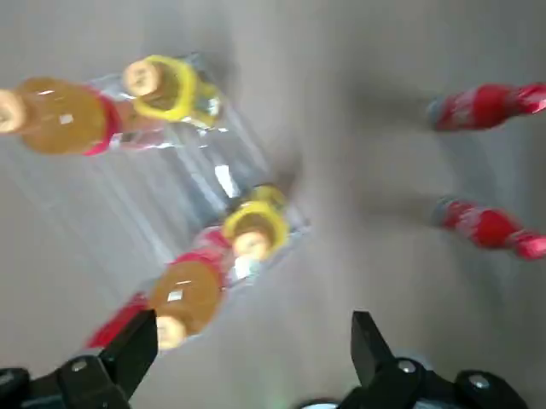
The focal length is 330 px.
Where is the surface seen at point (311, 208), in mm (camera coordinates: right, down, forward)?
(59, -2, 528)

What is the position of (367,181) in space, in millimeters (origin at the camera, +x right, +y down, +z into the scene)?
(145, -43, 516)

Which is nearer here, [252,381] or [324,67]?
[324,67]

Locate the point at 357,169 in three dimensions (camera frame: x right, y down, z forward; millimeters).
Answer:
(128, -62, 512)

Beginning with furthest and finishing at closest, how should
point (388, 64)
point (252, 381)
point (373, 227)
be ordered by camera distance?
point (252, 381) > point (373, 227) > point (388, 64)

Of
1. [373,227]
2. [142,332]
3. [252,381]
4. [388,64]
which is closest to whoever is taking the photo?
[142,332]

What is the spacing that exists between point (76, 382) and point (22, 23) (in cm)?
60.7

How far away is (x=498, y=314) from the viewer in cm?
55.0

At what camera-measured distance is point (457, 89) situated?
0.482 m

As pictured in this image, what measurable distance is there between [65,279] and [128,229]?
15.2cm

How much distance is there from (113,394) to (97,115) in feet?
0.902

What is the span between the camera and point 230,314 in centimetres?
57.1

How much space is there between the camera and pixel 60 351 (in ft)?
1.967

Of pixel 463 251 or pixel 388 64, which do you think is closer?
pixel 388 64

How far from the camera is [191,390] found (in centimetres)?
60.5

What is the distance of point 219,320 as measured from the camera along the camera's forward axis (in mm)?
574

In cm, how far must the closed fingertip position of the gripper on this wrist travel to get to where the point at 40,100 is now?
23.1

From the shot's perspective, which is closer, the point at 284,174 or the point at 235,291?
the point at 284,174

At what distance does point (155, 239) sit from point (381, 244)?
371 mm

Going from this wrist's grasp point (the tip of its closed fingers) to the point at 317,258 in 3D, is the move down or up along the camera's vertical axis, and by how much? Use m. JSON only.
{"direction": "down", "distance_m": 0.030}

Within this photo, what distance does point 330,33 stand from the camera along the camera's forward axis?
474 mm

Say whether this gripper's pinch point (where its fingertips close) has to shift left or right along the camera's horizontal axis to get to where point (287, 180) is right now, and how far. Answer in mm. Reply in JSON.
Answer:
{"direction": "right", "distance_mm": 29}

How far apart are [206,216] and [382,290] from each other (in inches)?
12.45

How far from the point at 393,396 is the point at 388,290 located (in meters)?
0.505

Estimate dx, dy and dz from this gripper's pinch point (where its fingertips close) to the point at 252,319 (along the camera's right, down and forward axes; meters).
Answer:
(-0.030, 0.139, 0.415)

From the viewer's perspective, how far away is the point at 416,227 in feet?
1.727

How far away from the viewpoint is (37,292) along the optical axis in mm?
577
